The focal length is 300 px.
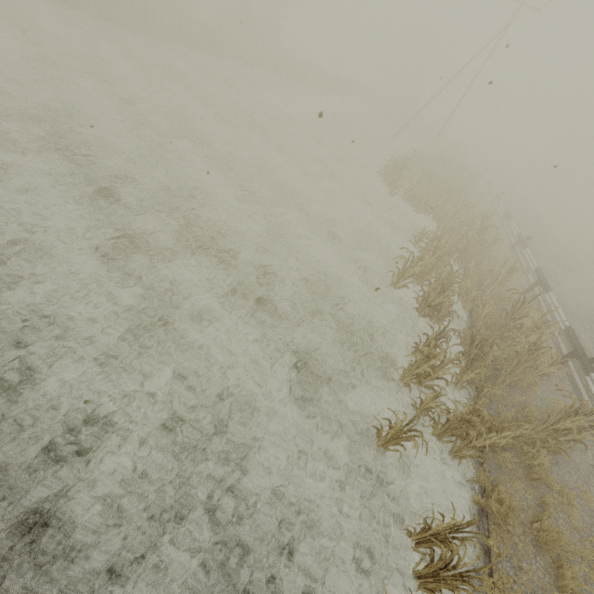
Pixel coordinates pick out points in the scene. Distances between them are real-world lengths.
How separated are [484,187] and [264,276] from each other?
98.5 ft

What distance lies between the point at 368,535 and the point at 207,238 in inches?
304

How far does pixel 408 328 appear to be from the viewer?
31.1 ft

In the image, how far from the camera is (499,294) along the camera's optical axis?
12.0 metres

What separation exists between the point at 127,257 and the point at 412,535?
777 cm

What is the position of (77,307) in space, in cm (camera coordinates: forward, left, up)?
(557, 412, -20)

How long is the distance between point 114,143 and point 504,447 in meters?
14.3

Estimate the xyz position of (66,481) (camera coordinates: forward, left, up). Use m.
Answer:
(3.88, 3.02, -2.41)

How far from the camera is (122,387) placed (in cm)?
494

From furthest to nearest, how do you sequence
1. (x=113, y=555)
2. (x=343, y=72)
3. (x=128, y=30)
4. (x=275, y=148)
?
(x=343, y=72) → (x=128, y=30) → (x=275, y=148) → (x=113, y=555)

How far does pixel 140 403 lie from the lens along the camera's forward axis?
4.89m

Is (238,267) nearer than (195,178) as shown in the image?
Yes

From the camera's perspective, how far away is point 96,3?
18.8 m

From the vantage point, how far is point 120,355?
17.4 ft

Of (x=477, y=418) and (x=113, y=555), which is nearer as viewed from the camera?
(x=113, y=555)

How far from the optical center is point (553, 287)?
15547 mm

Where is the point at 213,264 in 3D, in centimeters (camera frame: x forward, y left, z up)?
(794, 222, 88)

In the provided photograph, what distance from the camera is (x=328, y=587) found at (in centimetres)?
420

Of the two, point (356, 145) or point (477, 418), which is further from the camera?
point (356, 145)

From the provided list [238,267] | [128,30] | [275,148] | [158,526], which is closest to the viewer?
[158,526]

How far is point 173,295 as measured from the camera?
667 cm
